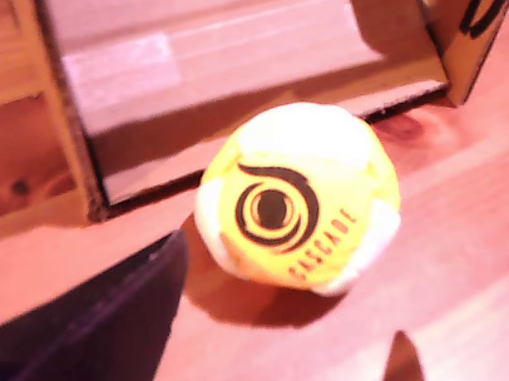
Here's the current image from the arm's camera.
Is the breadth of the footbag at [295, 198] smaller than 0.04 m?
no

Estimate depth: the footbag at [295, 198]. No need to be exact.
Roughly 14 cm.

